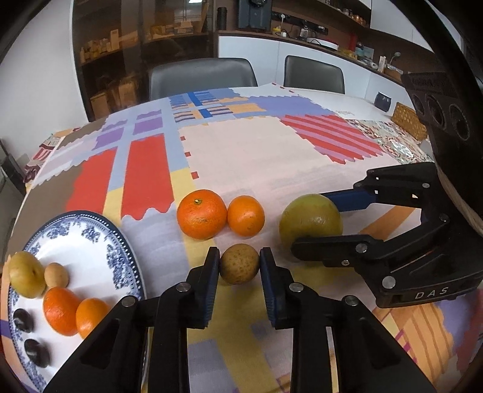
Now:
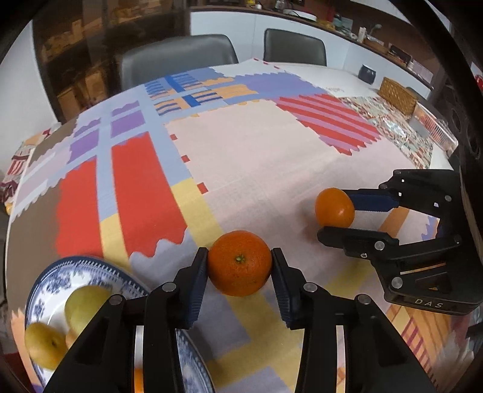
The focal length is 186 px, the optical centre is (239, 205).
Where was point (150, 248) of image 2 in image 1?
[140, 213]
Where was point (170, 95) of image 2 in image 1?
[189, 108]
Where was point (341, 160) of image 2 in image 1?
[332, 166]
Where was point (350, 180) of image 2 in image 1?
[338, 183]
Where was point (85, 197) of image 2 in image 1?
[100, 174]
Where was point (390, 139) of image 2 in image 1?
[393, 156]
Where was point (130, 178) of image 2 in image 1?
[140, 164]
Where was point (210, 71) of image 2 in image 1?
[229, 91]
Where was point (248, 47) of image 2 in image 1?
[272, 72]
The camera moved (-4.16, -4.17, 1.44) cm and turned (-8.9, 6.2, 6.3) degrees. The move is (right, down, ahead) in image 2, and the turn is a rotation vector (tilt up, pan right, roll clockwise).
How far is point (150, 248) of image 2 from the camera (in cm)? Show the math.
Same point in image 1: (140, 213)
Lens distortion: too large to triangulate
Estimated depth ≈ 14.2 cm
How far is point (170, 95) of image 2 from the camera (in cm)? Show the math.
Same point in image 1: (189, 108)
Lens distortion: too large to triangulate
Estimated depth ≈ 30.0 cm
